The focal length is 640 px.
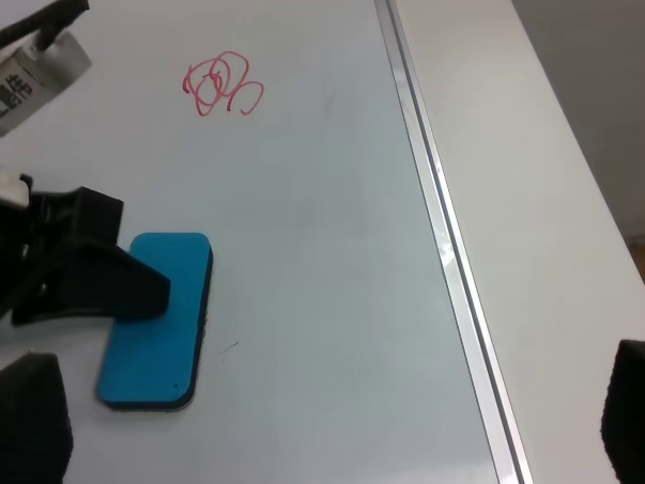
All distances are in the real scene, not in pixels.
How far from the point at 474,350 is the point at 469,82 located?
0.263m

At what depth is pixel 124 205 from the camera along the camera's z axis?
0.489m

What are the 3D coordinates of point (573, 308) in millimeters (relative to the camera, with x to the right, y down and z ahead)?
(163, 43, 423)

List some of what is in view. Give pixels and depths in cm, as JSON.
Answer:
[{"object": "red notes", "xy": [220, 87], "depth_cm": 57.3}, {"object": "eraser", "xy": [156, 321], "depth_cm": 40.4}]

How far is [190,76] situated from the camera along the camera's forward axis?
584 millimetres

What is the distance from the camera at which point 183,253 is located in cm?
43.6

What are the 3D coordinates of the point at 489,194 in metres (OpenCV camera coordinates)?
(0.125, -0.035, 0.484)

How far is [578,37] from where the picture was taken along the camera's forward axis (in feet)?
3.030

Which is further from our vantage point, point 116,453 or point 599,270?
point 599,270

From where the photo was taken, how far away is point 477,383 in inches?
15.44

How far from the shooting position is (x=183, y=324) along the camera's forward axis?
0.402 meters

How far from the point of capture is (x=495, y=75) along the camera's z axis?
57.0 centimetres

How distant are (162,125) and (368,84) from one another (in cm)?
18.1

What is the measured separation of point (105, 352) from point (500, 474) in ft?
0.818

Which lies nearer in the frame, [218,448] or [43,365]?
[43,365]

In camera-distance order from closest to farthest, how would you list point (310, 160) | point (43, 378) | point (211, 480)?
point (43, 378)
point (211, 480)
point (310, 160)

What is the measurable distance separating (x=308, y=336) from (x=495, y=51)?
1.102 ft

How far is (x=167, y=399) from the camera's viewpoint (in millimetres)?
373
